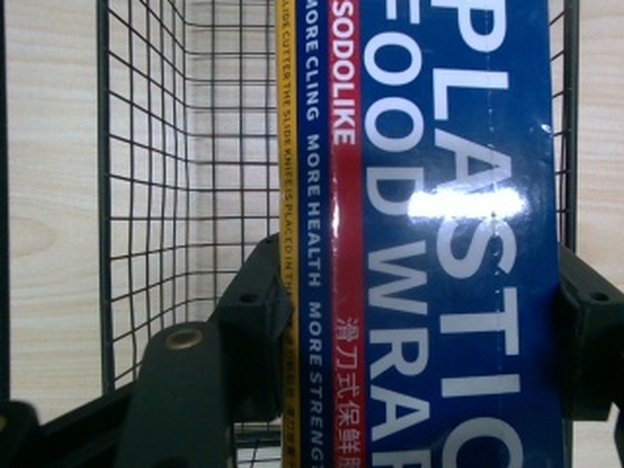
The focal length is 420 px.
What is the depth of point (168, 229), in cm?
20.4
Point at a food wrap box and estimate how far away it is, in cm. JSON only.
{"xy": [418, 229], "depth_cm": 6.6}
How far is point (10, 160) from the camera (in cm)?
19.8
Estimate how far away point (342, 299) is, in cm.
6.5
